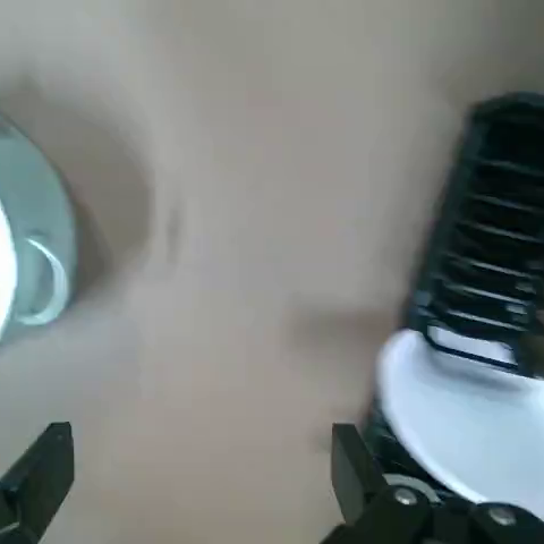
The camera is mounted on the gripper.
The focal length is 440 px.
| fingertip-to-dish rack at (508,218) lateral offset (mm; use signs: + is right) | 264 |
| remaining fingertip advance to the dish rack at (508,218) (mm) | 256 |
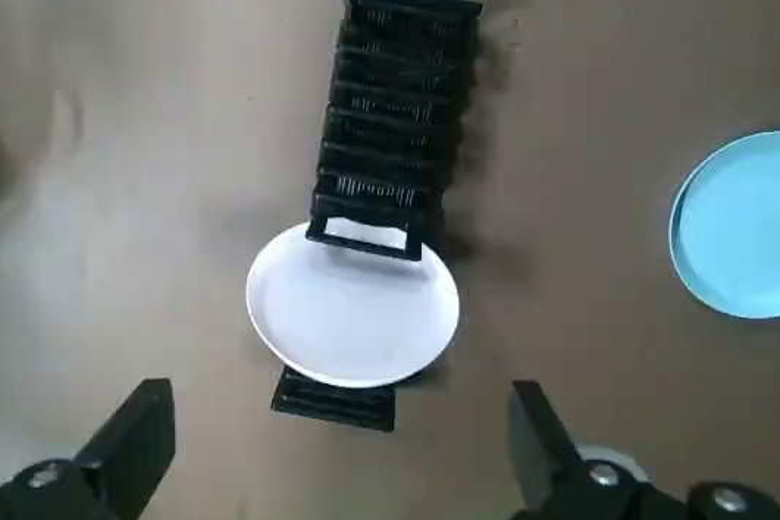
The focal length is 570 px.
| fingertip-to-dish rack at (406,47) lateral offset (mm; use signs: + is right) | 34 |
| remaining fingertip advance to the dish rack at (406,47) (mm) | 377 |
